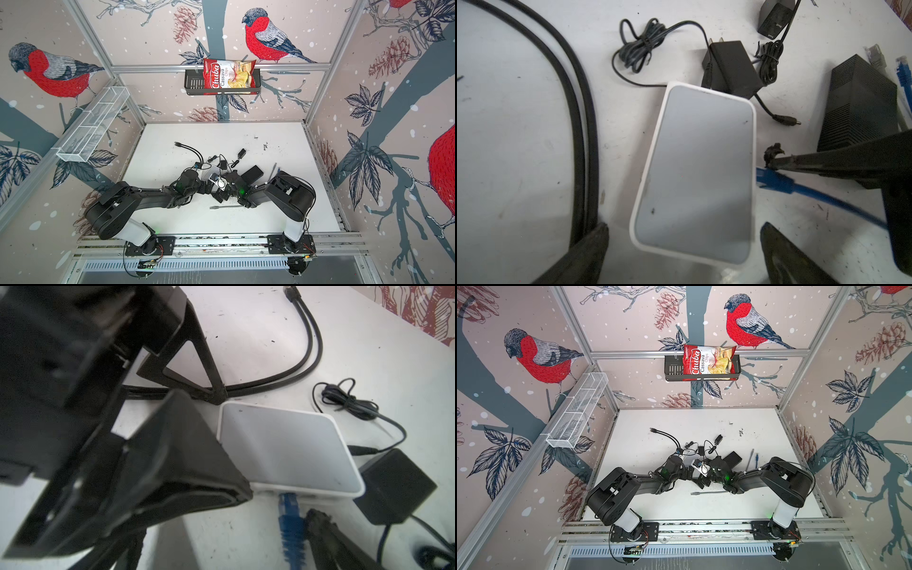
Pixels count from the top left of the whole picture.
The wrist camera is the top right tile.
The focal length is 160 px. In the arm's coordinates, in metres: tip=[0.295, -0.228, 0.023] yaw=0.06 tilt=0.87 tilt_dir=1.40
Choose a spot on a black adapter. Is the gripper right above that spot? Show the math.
Black adapter: pixel (730, 69)
Spot straight below the gripper: (682, 230)
Gap right in the picture ≈ 0.040 m
Gap up in the picture ≈ 0.116 m
Picture right, in the arm's axes = (cos(yaw), sin(yaw)) = (cos(0.06), sin(0.06)) = (0.998, 0.060)
Picture up, in the arm's axes = (-sin(yaw), cos(yaw)) = (-0.060, 0.998)
Move = gap right × picture right + gap up × picture up = 0.040 × (0.998, 0.060) + 0.116 × (-0.060, 0.998) = (0.033, 0.118) m
Target = tip + move = (0.295, -0.228) + (0.033, 0.118) = (0.328, -0.110) m
Distance to move = √(0.033² + 0.118²) = 0.123 m
Lined up (within 0.02 m)? 0.123 ≥ 0.02, so no
